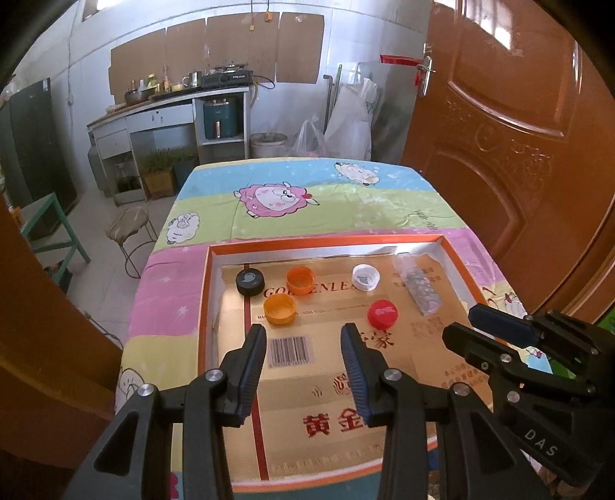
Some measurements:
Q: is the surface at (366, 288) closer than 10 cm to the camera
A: No.
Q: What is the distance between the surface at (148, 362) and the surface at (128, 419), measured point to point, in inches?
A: 6.2 in.
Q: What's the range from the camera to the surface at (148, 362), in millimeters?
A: 174 mm.
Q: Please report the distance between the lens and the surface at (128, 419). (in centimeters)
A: 4.9 cm.
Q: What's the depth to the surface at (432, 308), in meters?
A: 0.224 m.
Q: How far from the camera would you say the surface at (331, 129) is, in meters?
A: 1.280 m.
